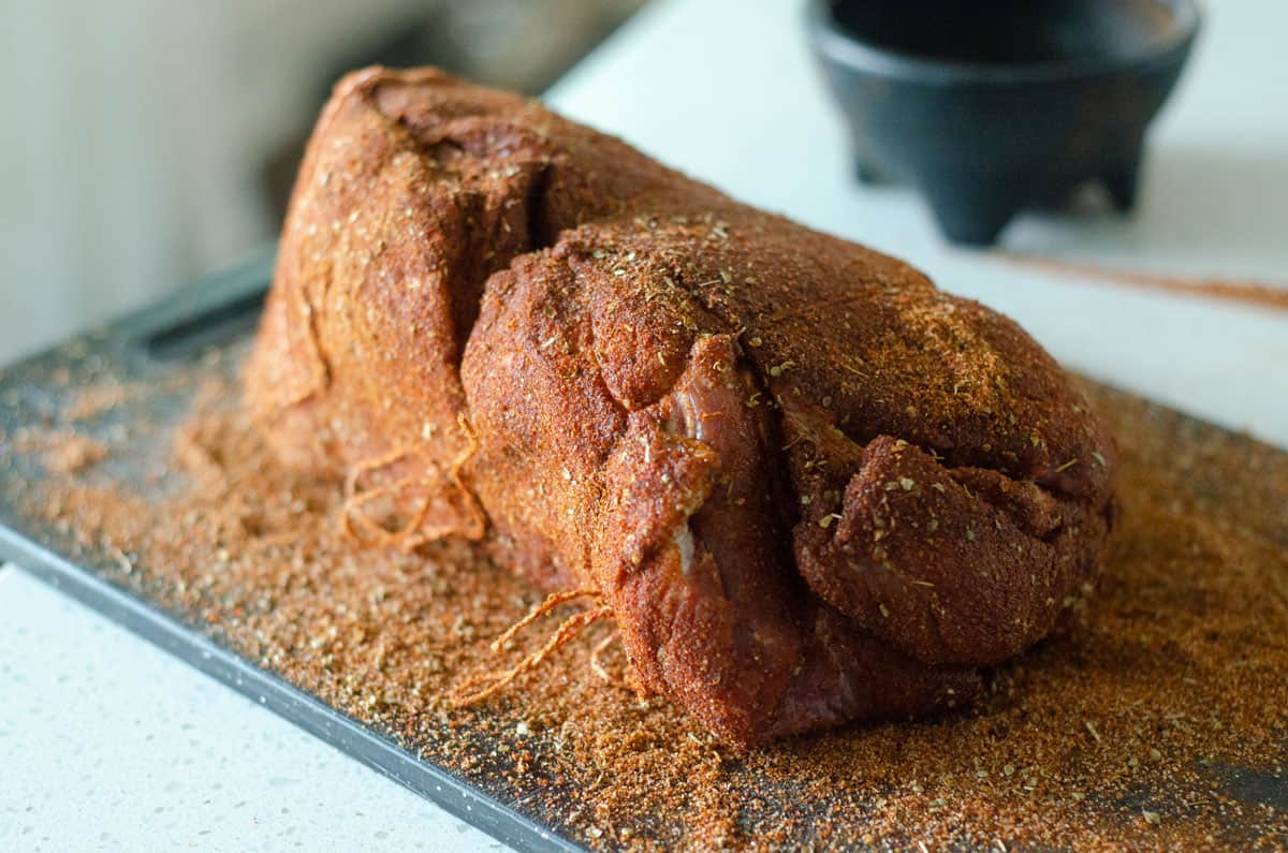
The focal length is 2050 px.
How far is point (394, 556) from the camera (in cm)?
56.7
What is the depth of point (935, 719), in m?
0.494
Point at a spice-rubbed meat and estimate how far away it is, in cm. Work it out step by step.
Location: (672, 411)
Edges: (286, 224), (1065, 604)
Apparent span = √((1065 − 286)² + (604 − 224)²) = 867 px
Physical span ≈ 21.0 cm
Distance from the camera = focal length × physical span / apparent span = 2050 × 21.0 / 867 = 49.7 cm
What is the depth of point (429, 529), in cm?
56.9
